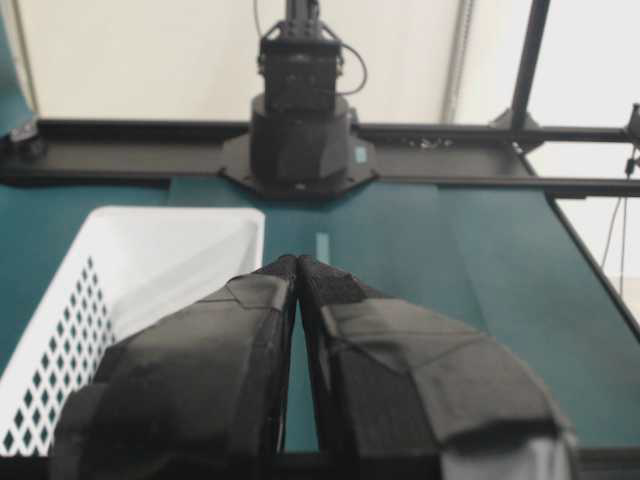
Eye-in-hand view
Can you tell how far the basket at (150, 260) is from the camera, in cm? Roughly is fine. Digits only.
49

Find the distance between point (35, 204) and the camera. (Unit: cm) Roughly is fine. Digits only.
68

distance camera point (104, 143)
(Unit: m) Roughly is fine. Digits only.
0.78

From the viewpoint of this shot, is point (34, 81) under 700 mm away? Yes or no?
No.

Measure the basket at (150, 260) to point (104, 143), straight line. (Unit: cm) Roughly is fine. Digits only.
35

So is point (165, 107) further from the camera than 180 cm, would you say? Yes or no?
No.

